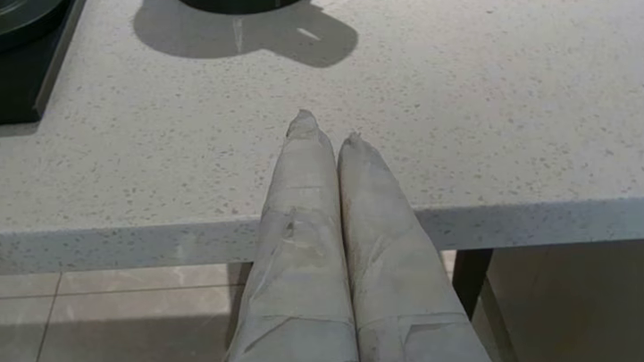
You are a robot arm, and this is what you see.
I need the actual distance from the spot at pixel column 383, row 138 to the spot at pixel column 255, row 122, not the on-screen one. Roughly is fine.
They're about 3 inches apart.
In the actual world, the spot at pixel column 245, row 48 is how far from the spot at pixel column 162, row 118? Roughly is fine.
It comes to 4 inches.
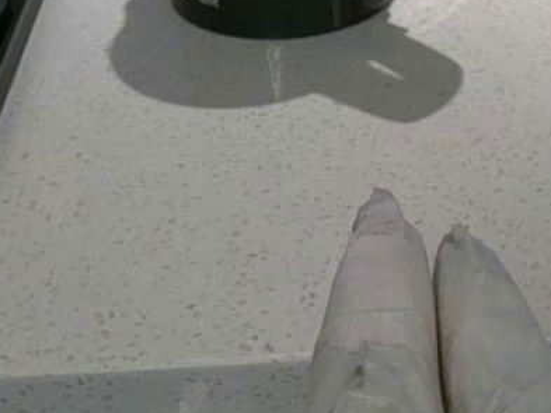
I need the actual distance from the spot at pixel column 166, row 95 to the spot at pixel column 60, row 130, not the on-screen one. Roughly is fine.
They're about 2 inches apart.
In the actual world, the spot at pixel column 194, row 53 is how far from the spot at pixel column 163, row 336? Roughly is fine.
It comes to 8 inches.
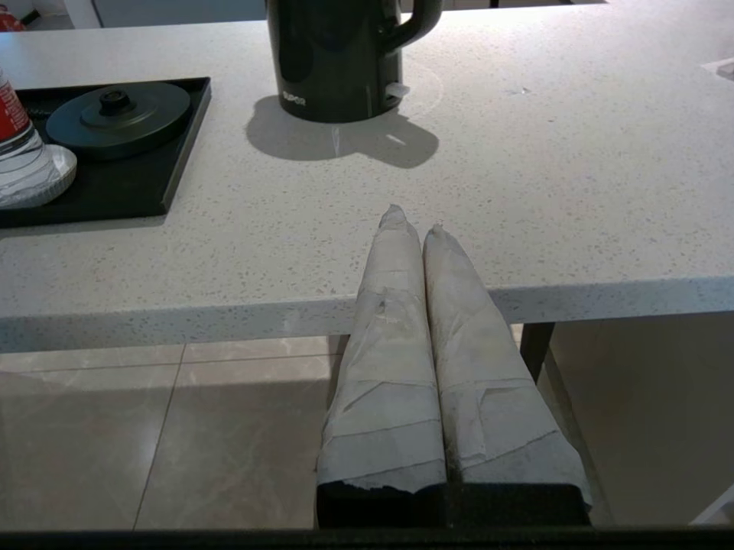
I need the actual distance from the spot at pixel column 726, row 429 to the spot at pixel column 307, row 169, not the on-screen one. Roughly is fine.
They're about 25 inches apart.
In the actual world, the spot at pixel column 141, row 118 is how far from the spot at pixel column 293, row 427? Roughly is fine.
It comes to 32 inches.
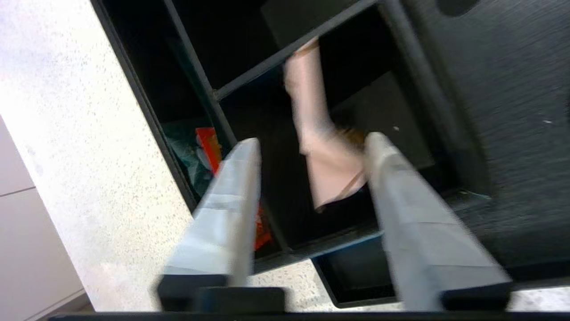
I need the actual distance from the spot at pixel column 532, row 220 to the spot at pixel column 121, row 234, not the on-screen one. Roughly is fine.
They're about 18 inches apart.
In the actual world, the spot at pixel column 186, row 167 is how far from the spot at pixel column 45, row 163? Roughly is fine.
It comes to 20 inches.
